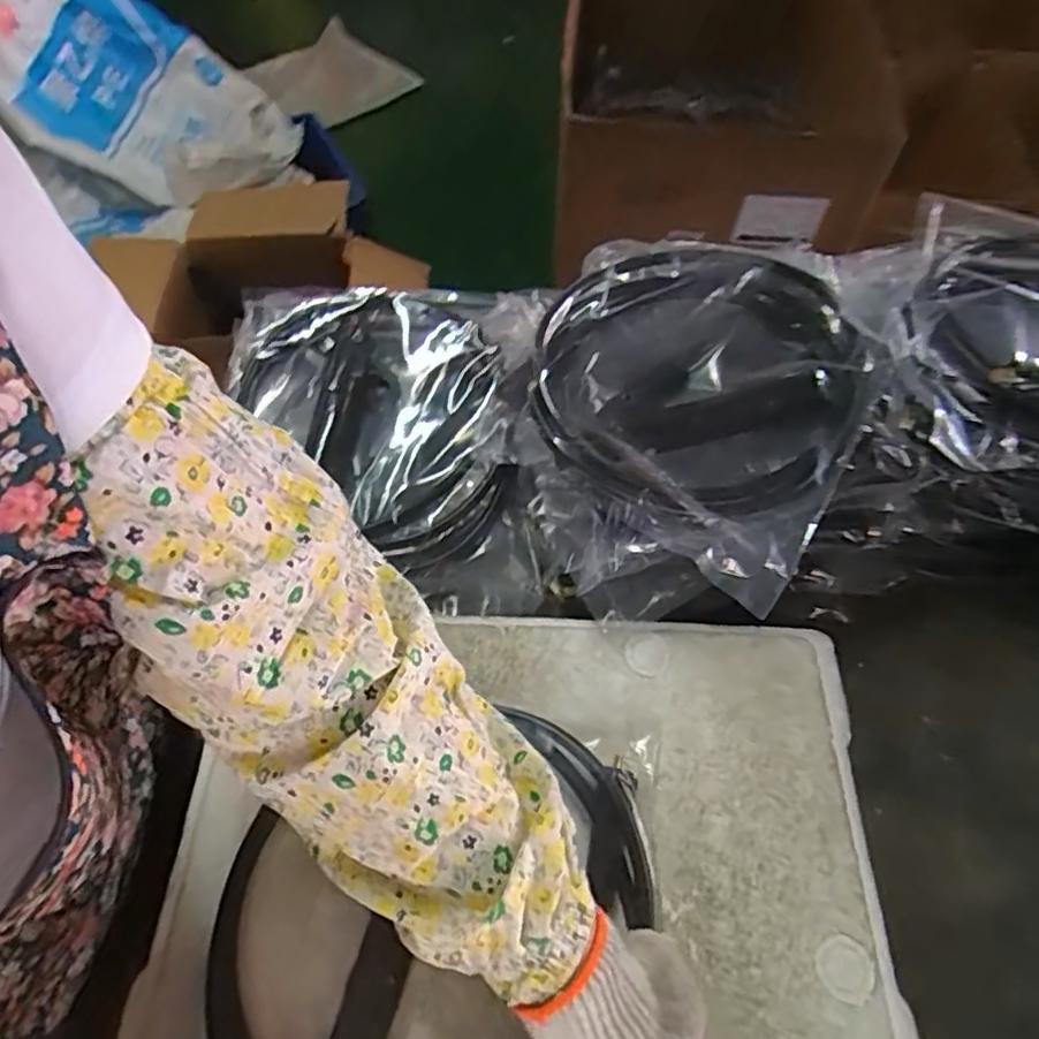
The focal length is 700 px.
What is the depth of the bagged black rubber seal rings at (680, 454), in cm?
48.3
